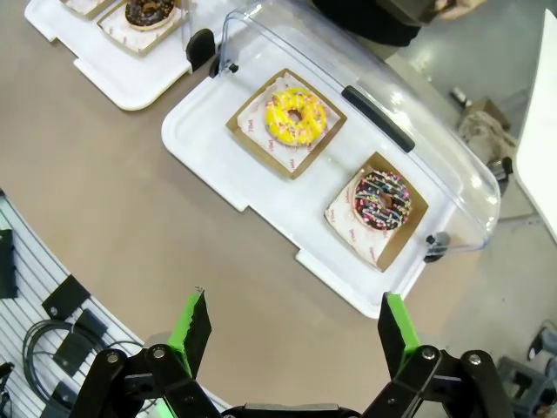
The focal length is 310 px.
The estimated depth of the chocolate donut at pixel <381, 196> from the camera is 46.5 centimeters.
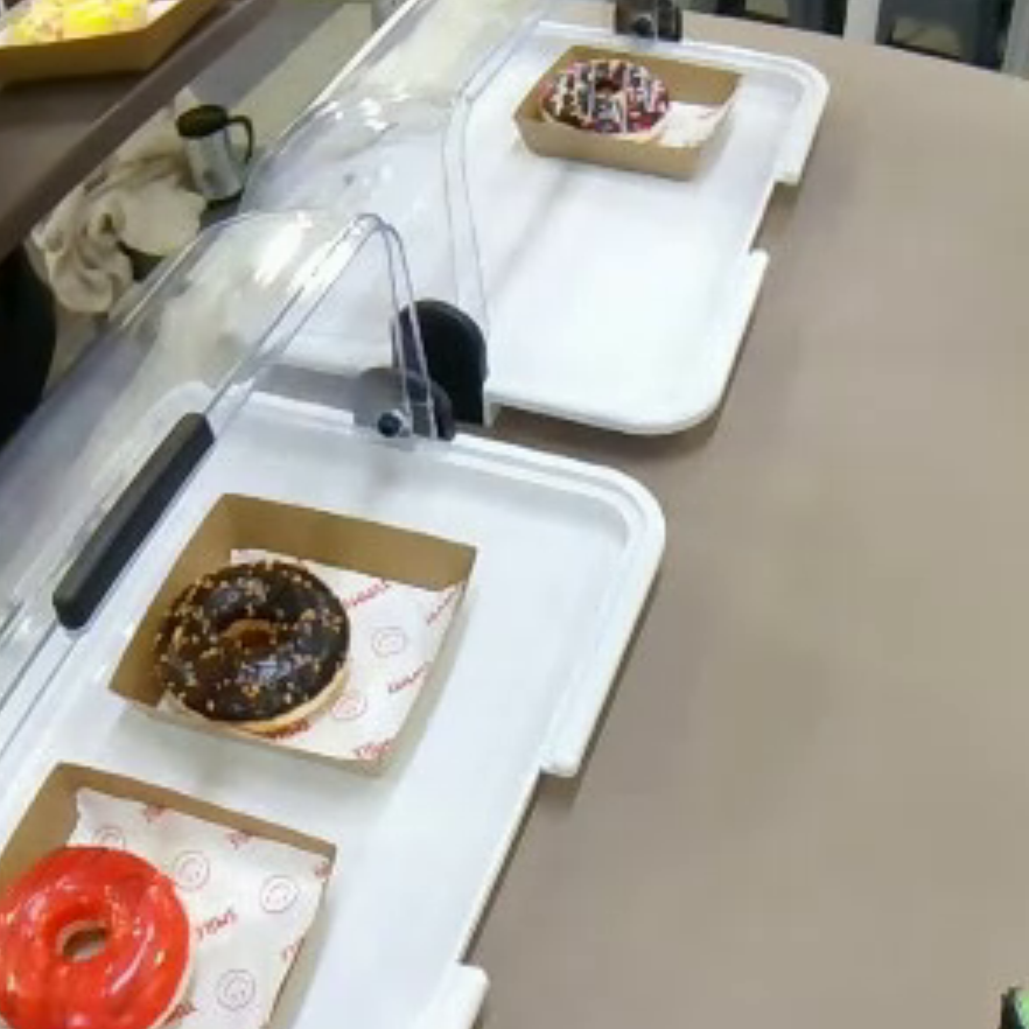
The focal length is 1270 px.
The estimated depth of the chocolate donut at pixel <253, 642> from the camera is 59.4 centimeters.
